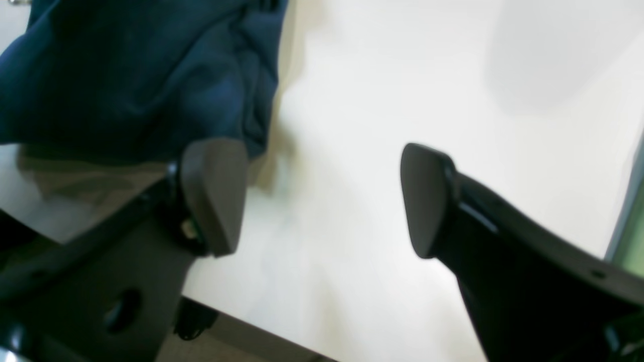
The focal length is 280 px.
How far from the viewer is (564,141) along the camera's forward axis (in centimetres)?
20.3

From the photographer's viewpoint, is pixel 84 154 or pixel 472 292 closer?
pixel 472 292

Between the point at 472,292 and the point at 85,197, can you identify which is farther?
the point at 85,197

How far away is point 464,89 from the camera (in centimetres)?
20.1

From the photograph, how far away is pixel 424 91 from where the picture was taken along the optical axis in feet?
0.660

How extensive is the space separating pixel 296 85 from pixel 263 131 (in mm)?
41

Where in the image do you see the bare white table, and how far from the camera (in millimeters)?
(403,100), 201 millimeters

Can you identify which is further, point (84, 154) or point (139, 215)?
point (84, 154)

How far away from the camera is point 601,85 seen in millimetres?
203

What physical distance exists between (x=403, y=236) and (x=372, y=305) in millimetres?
56

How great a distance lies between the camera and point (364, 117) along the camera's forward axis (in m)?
0.202

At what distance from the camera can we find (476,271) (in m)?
0.069

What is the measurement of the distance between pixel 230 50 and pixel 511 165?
21.8 centimetres

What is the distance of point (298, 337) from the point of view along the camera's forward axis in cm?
20.2

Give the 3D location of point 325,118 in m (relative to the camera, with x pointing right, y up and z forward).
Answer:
(0.002, 0.046, 0.201)

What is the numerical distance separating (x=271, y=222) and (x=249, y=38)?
0.131m

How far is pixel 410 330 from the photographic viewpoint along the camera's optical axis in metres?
0.205

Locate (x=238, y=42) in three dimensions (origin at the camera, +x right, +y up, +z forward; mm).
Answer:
(-59, 97, 193)
